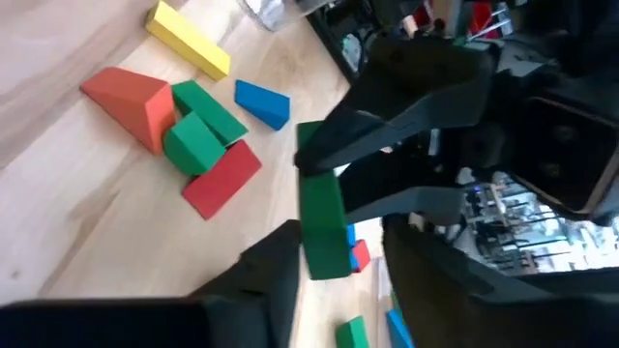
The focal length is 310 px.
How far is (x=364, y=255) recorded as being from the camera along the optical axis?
0.391m

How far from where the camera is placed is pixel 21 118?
0.523 ft

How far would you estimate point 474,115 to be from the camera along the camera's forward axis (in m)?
0.132

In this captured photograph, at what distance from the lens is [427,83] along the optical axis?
13.4 cm

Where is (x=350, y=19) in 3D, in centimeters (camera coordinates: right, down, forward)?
(6.4, -26.3, 52.9)

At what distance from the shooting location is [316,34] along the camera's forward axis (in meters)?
0.540

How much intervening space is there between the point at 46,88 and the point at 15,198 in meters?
0.065

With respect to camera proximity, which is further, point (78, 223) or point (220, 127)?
point (220, 127)

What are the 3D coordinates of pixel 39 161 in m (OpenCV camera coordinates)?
(-0.141, -0.007, 0.160)

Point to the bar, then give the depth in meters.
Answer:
[322,227], 0.103 meters

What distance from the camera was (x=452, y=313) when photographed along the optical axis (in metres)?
0.062

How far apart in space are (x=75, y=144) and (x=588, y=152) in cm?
25.3

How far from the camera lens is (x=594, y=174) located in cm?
12.9

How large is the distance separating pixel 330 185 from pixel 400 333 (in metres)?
0.378

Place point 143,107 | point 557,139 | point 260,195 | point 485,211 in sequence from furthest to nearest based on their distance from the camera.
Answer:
point 485,211 > point 260,195 > point 143,107 > point 557,139

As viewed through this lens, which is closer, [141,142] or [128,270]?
[128,270]

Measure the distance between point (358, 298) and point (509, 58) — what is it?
31.5cm

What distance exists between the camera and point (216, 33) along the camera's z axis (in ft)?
1.022
